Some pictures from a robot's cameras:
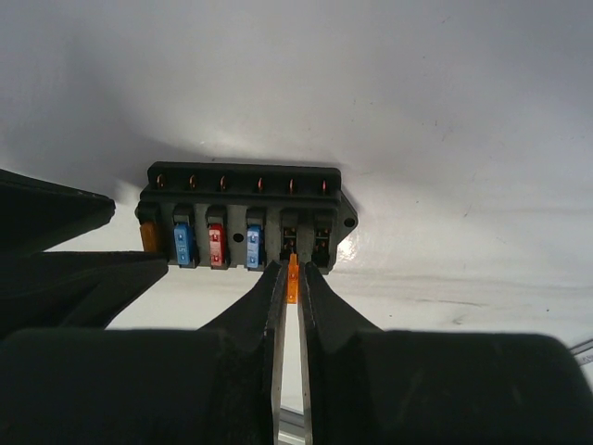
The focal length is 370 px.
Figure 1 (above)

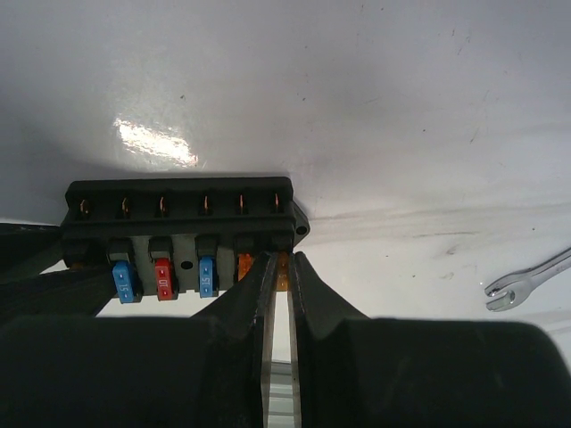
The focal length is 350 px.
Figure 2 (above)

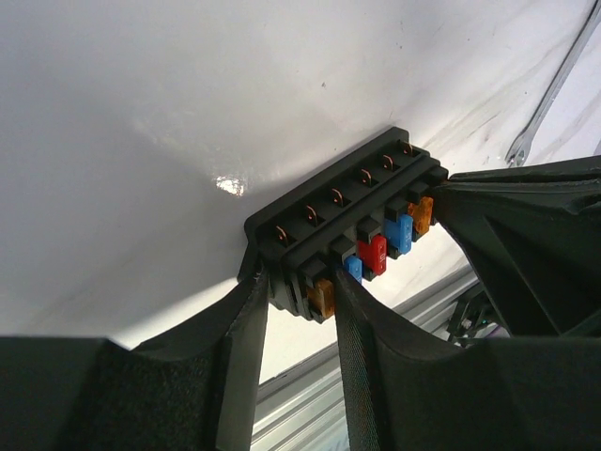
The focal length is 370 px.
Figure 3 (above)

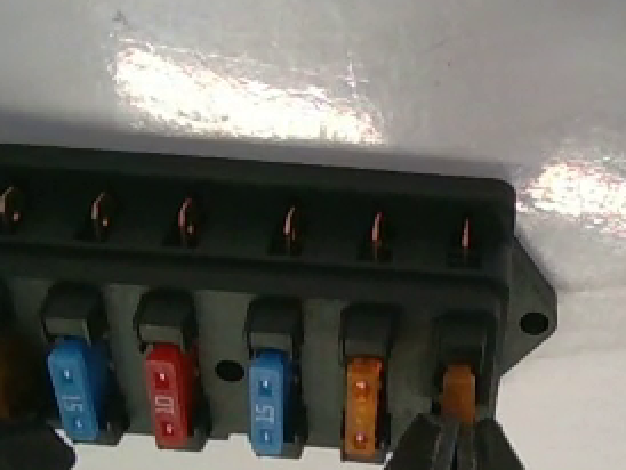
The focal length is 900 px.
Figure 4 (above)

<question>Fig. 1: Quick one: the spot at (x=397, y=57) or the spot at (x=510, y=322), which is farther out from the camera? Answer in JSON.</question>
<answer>{"estimate": "spot at (x=510, y=322)"}</answer>
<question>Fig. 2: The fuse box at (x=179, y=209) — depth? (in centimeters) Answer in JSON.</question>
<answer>{"estimate_cm": 14.7}</answer>
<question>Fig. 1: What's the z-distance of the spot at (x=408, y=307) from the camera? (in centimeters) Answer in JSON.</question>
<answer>{"estimate_cm": 22.3}</answer>
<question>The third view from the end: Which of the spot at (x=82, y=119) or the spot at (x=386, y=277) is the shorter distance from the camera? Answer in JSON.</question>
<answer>{"estimate": "spot at (x=82, y=119)"}</answer>
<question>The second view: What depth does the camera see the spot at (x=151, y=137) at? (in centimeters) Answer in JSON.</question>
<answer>{"estimate_cm": 14.2}</answer>
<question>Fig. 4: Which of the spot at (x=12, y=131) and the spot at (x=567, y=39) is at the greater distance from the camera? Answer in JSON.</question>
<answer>{"estimate": "spot at (x=12, y=131)"}</answer>
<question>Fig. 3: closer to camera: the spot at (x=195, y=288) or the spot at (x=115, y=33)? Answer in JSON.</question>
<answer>{"estimate": "spot at (x=115, y=33)"}</answer>
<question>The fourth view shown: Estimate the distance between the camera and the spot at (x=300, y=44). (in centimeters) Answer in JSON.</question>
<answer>{"estimate_cm": 15.5}</answer>
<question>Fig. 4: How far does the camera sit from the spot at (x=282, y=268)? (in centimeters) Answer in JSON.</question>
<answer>{"estimate_cm": 15.4}</answer>
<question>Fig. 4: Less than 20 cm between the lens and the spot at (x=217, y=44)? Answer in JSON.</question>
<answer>{"estimate": true}</answer>
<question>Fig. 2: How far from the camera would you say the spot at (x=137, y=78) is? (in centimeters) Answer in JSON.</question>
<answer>{"estimate_cm": 12.8}</answer>
